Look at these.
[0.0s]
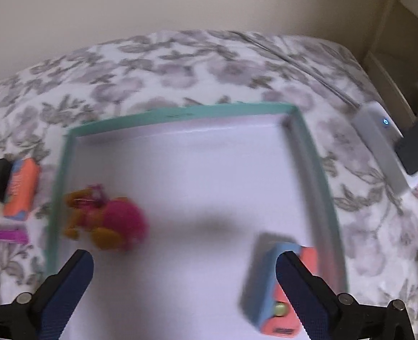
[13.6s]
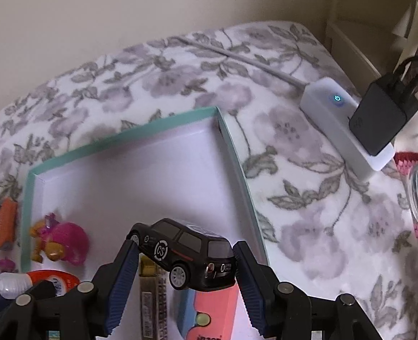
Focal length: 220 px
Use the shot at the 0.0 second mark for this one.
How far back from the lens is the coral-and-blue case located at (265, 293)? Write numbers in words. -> thirteen centimetres
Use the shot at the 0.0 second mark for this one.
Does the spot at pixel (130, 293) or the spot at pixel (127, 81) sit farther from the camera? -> the spot at pixel (127, 81)
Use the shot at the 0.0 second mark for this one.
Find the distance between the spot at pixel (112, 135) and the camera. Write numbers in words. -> twenty-one centimetres
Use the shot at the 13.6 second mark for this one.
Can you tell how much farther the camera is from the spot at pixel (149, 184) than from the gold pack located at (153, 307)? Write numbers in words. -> seven centimetres
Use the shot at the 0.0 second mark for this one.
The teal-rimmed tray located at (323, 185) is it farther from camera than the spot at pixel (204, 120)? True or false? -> false
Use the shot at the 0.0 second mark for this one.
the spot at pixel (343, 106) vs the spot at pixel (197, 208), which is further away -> the spot at pixel (343, 106)
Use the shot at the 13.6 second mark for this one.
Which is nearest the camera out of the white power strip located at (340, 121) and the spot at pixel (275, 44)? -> the white power strip located at (340, 121)
